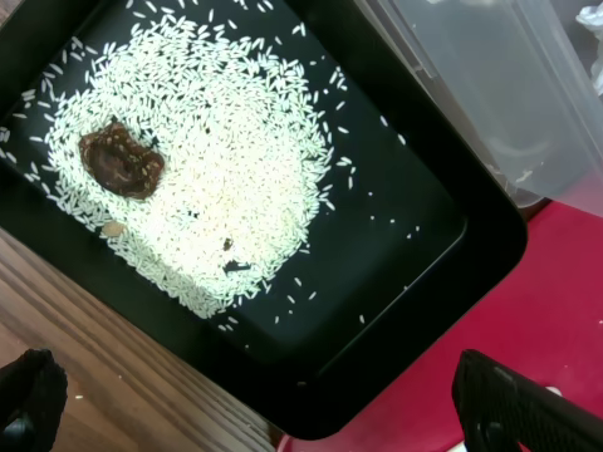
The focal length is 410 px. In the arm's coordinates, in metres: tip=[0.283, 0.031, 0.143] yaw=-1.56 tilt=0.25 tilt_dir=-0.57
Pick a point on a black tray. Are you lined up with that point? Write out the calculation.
Black tray: at (402, 274)
Spot straight below the gripper: (223, 221)
Gap right in the image ≈ 0.119 m
Gap up in the image ≈ -0.038 m
Image right, in the arm's axes = (cos(yaw), sin(yaw)) = (cos(-1.56), sin(-1.56)) = (0.011, -1.000)
Image up, in the arm's axes = (-sin(yaw), cos(yaw)) = (1.000, 0.011)
Move = gap right × image right + gap up × image up = 0.119 × (0.011, -1.000) + (-0.038) × (1.000, 0.011) = (-0.037, -0.119) m
Goal = tip + move = (0.283, 0.031) + (-0.037, -0.119) = (0.246, -0.088) m
Length of the move = √((-0.037)² + (-0.119)²) = 0.125 m
Lined up (within 0.02 m)? 0.125 ≥ 0.02, so no
